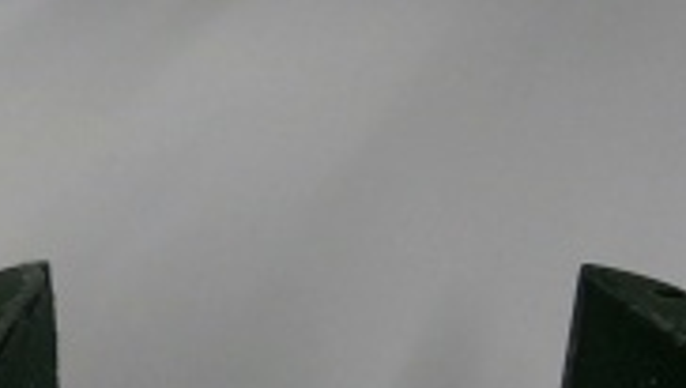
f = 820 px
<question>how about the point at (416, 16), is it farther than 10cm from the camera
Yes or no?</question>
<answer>yes</answer>
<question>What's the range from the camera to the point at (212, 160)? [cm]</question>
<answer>The depth is 18.1cm.</answer>
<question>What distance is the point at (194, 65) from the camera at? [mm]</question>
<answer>Maybe 202mm.</answer>
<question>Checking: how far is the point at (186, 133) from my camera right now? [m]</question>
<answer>0.185m from the camera.</answer>
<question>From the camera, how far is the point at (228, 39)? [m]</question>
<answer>It's about 0.210m away.</answer>
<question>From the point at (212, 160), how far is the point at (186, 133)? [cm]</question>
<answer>Best guess: 1.0cm.</answer>
